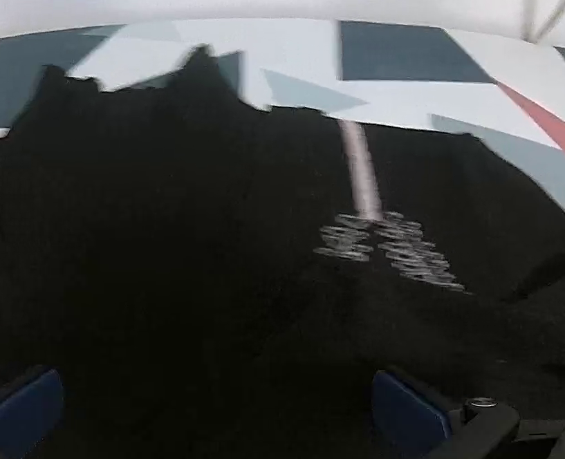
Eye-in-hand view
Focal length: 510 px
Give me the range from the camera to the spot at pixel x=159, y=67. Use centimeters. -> about 31.6 centimeters
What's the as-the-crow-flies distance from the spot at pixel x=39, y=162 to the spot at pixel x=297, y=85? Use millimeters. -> about 158 millimeters
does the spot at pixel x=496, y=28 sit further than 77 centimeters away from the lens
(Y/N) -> N
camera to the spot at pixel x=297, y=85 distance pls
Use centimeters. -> about 30.8 centimeters
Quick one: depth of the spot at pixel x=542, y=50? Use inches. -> about 14.0 inches
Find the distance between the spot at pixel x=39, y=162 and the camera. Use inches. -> about 9.1 inches
